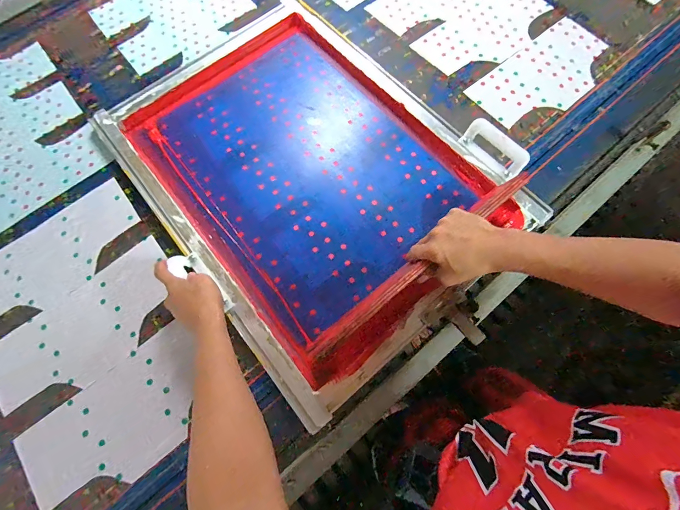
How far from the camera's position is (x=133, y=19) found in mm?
842

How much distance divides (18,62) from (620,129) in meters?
1.44

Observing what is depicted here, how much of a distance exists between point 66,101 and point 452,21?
2.989 ft

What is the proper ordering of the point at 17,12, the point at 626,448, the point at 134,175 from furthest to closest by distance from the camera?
the point at 17,12
the point at 134,175
the point at 626,448

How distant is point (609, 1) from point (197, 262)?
3.503 feet

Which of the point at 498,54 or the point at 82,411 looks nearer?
the point at 82,411

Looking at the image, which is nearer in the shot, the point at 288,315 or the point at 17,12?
the point at 288,315

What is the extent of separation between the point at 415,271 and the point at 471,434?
217mm

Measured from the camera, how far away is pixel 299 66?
2.413ft

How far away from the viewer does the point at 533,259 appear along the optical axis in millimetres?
377

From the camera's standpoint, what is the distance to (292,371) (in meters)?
0.52

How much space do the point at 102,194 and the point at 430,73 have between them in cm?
72.6

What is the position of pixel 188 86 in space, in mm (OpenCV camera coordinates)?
(-335, -374, 740)

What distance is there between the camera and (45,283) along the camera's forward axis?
633mm

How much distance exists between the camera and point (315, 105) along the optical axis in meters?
0.70

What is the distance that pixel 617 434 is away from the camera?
26.5 centimetres

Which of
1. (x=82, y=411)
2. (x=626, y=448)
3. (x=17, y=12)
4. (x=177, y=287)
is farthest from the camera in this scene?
(x=17, y=12)

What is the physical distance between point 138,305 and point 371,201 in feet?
1.48

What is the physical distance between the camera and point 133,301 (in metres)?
0.60

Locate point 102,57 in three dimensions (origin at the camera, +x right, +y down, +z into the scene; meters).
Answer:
(-0.575, -0.481, 0.816)

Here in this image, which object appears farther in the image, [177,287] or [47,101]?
[47,101]

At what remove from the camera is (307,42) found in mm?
744

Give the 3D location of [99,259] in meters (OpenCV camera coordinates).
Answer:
(-0.450, 0.008, 0.641)
